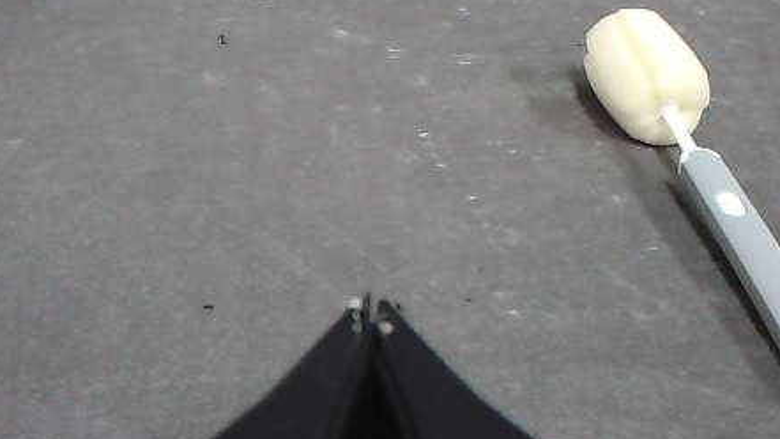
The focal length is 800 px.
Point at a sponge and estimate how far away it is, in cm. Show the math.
Position in the image: (642, 68)
Edge pixels: (601, 19), (689, 130)
Apparent size = √((689 - 601)² + (130 - 19)²) = 142 px
Actual size ≈ 7.7 cm
Distance = focal length × actual size / apparent size = 800 × 7.7 / 142 = 43.4 cm
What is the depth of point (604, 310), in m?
0.313
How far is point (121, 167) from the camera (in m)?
0.376
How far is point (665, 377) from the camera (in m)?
0.286
